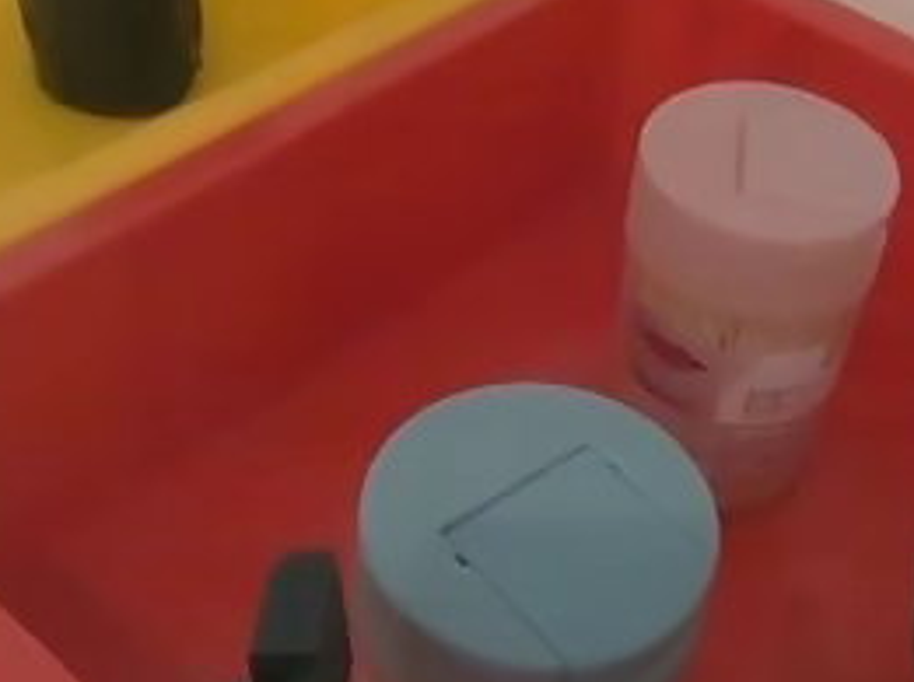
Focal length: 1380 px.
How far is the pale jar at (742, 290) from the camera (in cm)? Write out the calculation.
Real size ≈ 4.7 cm
Edges: (625, 255), (857, 324)
Apparent size = √((857 - 625)² + (324 - 255)²) = 242 px
Depth = focal length · real size / apparent size = 1380 · 4.7 / 242 = 26.8 cm
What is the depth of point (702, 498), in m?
0.196
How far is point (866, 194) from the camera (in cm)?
25.6
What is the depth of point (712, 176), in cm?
25.4
